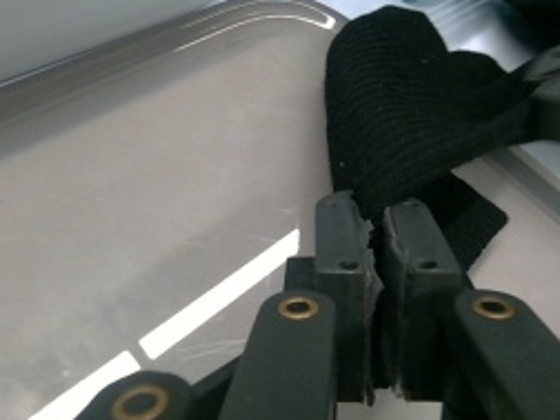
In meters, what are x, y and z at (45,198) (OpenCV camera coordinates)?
(-0.060, -0.003, 0.128)

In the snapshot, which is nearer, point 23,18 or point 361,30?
point 23,18

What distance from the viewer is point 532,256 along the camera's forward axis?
14.4cm

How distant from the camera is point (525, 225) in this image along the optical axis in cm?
14.9

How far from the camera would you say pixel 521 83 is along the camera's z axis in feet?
0.44

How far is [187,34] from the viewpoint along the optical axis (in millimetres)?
167

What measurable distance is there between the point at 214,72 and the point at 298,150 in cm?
4.0

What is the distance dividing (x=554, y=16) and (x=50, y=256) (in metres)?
0.21

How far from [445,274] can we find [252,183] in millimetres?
79

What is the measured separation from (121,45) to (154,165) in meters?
0.05

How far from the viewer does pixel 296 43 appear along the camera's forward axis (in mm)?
176

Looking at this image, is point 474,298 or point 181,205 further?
point 181,205

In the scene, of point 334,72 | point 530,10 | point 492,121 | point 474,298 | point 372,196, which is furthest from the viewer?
point 530,10

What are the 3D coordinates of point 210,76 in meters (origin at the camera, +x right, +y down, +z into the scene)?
(-0.023, -0.044, 0.160)

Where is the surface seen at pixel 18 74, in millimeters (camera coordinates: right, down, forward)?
(-75, -39, 144)

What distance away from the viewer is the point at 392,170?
106 millimetres

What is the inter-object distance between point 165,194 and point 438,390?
8.9 cm

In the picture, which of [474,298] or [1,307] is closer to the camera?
[474,298]

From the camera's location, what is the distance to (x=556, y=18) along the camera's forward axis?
0.20 meters

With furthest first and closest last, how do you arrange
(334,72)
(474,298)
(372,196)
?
(334,72)
(372,196)
(474,298)

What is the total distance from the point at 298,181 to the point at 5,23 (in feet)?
0.29

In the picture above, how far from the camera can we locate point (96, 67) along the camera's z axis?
15.2 cm

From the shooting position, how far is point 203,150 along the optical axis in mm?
144
